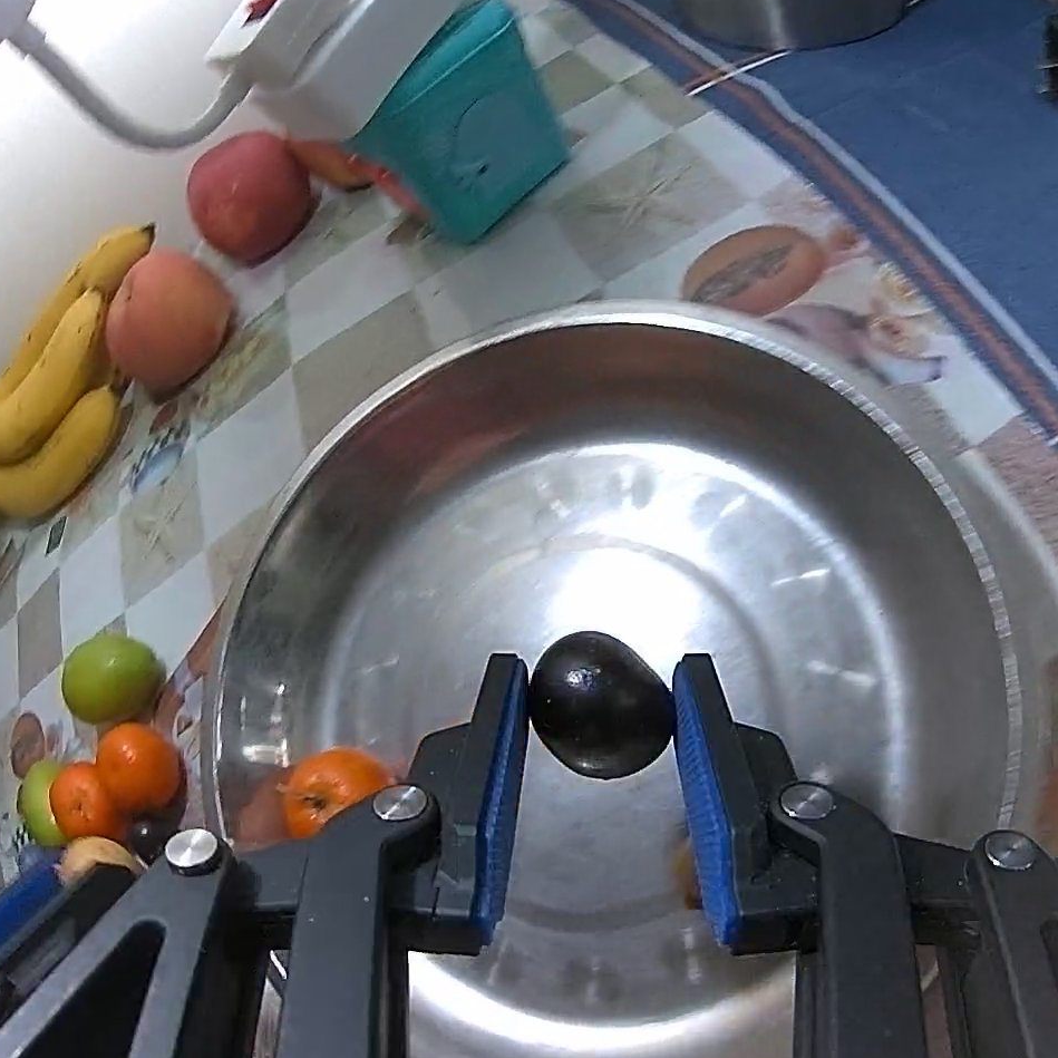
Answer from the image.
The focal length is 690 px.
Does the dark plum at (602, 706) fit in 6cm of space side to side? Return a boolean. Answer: True
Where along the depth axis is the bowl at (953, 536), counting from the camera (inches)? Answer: Estimated at 5.5in.
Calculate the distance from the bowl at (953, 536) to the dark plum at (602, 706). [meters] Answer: They're about 0.088m apart.
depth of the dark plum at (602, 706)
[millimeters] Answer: The camera is 112mm from the dark plum at (602, 706).
